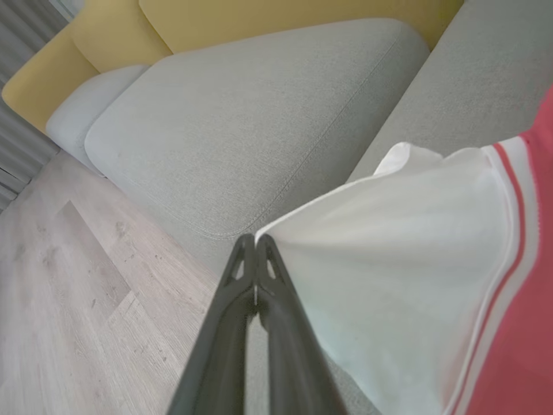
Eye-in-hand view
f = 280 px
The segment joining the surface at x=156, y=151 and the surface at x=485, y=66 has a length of 22.7 inches.
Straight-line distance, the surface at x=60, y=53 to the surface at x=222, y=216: 89.3 inches.
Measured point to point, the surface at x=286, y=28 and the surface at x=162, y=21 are 24.3 inches apart.
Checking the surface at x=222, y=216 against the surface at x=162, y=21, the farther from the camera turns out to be the surface at x=162, y=21.
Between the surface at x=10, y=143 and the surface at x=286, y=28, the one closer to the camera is the surface at x=286, y=28.
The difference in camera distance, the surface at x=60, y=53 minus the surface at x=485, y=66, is 59.3 inches.
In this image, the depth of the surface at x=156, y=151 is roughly 24.2 inches.
